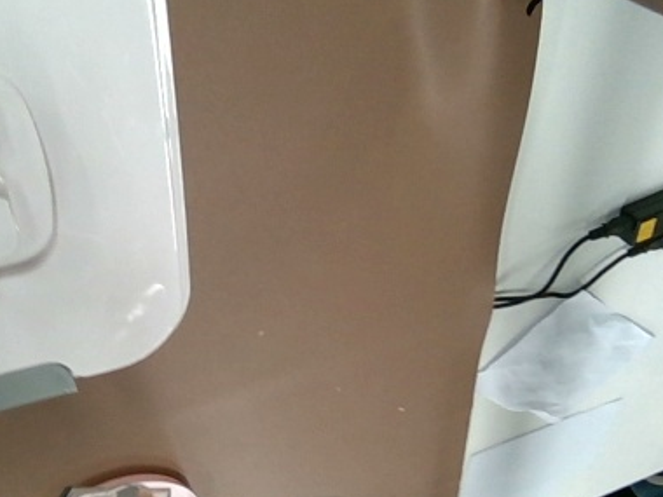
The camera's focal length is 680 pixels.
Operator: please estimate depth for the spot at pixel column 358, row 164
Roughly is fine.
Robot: Its depth is about 63 centimetres.
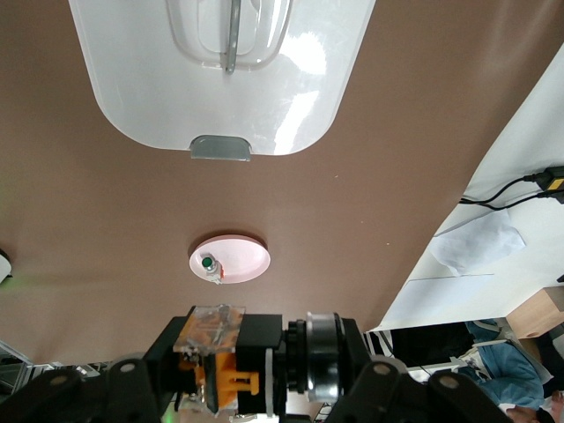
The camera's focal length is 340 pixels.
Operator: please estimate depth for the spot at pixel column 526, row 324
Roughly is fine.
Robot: Its depth is about 127 centimetres.
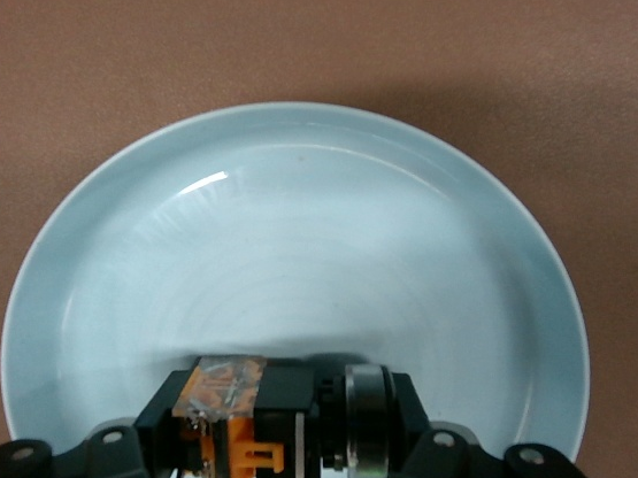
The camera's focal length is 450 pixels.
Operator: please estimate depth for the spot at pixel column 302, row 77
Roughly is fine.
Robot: Its depth is about 14 centimetres.
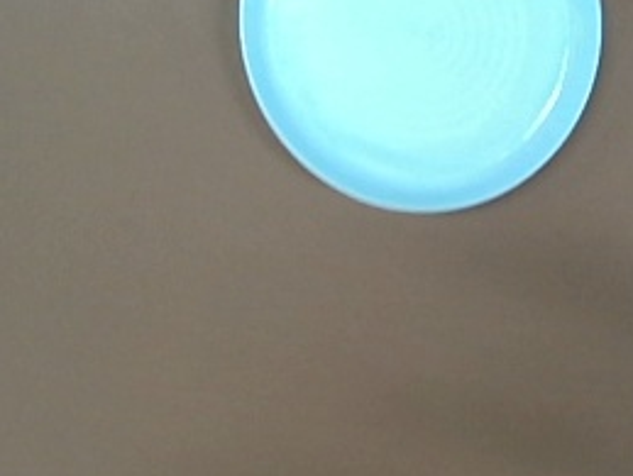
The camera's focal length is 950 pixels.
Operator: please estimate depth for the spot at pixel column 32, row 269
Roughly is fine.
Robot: Its depth is about 56 centimetres.
